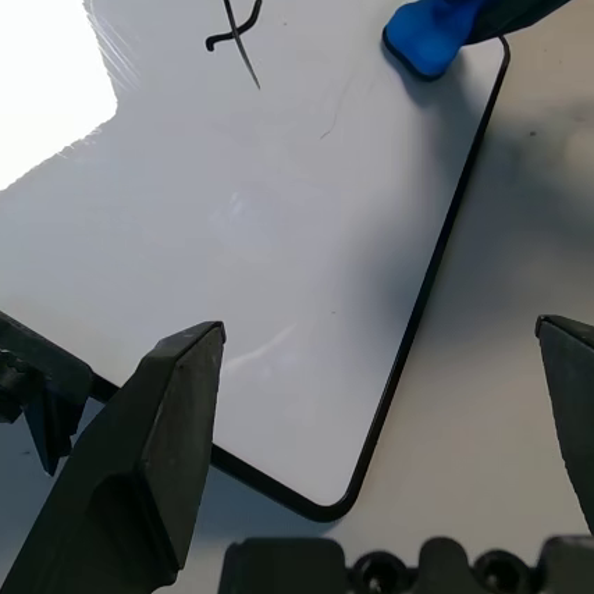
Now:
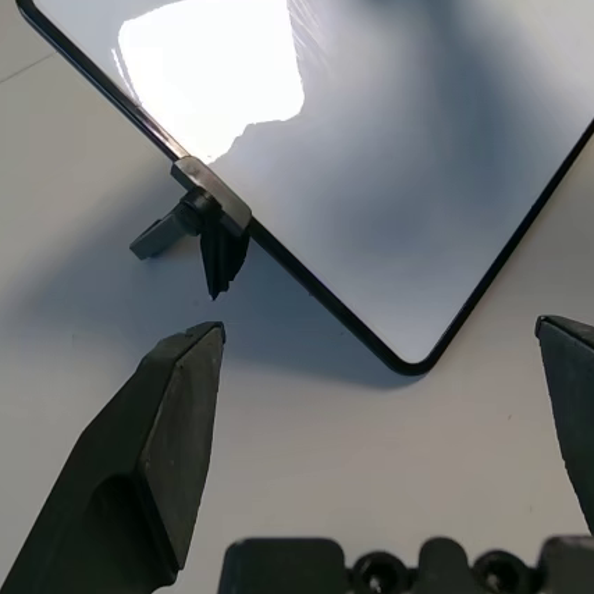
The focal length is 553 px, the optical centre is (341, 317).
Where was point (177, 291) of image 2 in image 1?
[0, 441]
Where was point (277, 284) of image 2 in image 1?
hidden
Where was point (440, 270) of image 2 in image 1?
[345, 373]
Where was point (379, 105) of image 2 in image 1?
[241, 181]
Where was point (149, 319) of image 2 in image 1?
out of view
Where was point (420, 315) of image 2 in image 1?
[332, 436]
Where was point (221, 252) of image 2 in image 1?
[56, 416]
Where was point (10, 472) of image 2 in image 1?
out of view
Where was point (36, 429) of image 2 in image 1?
out of view
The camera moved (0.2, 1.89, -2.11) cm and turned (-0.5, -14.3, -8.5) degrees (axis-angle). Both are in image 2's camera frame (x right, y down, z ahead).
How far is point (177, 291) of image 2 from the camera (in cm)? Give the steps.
Same point in image 1: (0, 441)
Lens distortion: small
With the camera's turn undone = (0, 441) rotated by (0.5, 14.3, 8.5) degrees = (156, 386)
Disparity in y = 386 − 291 = 95 px
Pixels from centre = 386 − 317 = 69 px
Depth = (focal length × move down − pixels from centre × move ahead) ÷ disparity = (553 × 1.89 − 69 × (-2.11)) ÷ 95 = (1045.17 − (-145.59)) ÷ 95 = 1190.76 ÷ 95 = 12.5 cm
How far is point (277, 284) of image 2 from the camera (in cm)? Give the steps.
Same point in image 1: hidden, so can't triangulate
Estimated depth ≈ 12.2 cm
